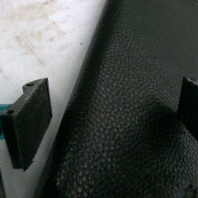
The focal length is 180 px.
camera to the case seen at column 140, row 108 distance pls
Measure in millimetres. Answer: 91
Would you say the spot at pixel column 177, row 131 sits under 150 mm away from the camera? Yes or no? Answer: yes
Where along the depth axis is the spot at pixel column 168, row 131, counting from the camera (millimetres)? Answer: 90
